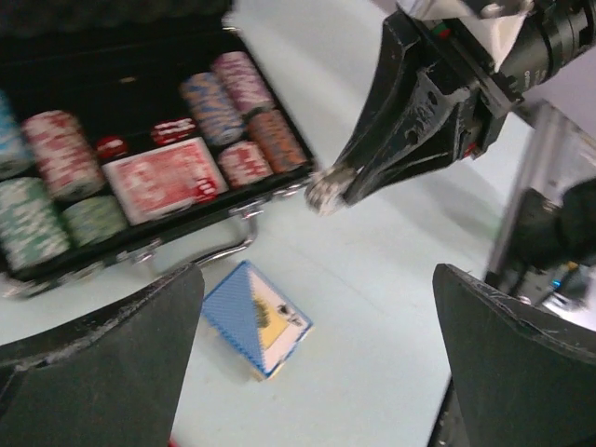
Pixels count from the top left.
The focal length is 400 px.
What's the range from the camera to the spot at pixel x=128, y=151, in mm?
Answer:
388 millimetres
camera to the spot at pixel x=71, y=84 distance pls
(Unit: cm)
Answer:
40.1 centimetres
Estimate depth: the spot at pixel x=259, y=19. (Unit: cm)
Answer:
53.5 centimetres
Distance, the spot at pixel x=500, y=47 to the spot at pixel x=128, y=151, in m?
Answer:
0.331 metres
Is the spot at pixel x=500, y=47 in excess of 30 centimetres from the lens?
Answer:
no
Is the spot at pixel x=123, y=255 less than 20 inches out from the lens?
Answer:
yes
